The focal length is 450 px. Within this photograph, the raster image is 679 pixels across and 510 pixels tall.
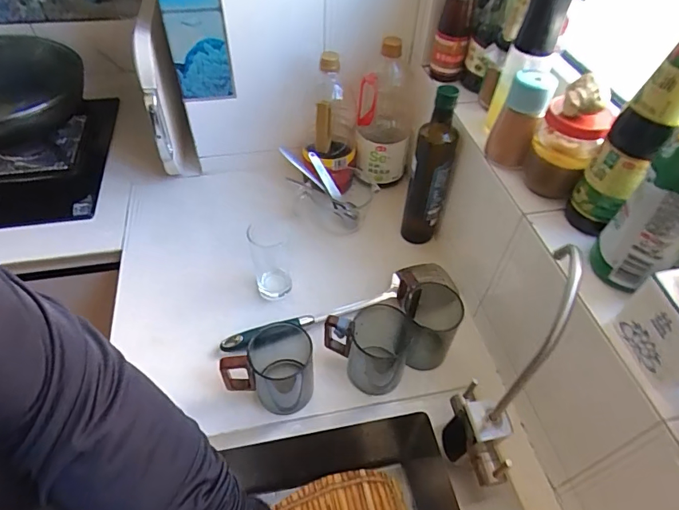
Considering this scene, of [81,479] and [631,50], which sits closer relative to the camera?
[81,479]

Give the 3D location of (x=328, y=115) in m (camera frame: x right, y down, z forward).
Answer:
(-0.018, -0.235, 0.751)

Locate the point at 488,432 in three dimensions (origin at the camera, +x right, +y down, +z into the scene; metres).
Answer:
(0.159, 0.189, 0.475)

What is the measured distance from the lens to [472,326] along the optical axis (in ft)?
2.206

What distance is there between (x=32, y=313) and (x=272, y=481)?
0.533 meters

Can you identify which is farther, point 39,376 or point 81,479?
point 81,479

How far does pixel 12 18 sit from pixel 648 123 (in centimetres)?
107.7

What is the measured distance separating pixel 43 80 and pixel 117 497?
825mm

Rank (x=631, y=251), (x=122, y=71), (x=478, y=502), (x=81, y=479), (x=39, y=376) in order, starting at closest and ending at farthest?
(x=39, y=376), (x=81, y=479), (x=631, y=251), (x=478, y=502), (x=122, y=71)

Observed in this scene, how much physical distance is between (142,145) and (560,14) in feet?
3.299

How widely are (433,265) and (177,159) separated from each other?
1.626ft

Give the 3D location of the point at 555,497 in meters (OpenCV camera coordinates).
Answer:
(0.253, 0.284, 0.524)

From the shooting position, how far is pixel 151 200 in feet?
2.810

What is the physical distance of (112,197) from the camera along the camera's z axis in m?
0.821

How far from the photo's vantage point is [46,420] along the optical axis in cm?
26.3

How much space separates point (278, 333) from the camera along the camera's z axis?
0.638 metres

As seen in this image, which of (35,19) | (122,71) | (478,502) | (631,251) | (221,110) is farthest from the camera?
(122,71)

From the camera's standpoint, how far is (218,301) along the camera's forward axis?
2.386 ft

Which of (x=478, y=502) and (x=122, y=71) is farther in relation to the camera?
(x=122, y=71)

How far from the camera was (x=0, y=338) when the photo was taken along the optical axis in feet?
0.782

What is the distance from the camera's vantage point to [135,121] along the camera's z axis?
3.623 ft

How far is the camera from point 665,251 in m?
0.398

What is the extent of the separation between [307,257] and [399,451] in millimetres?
355
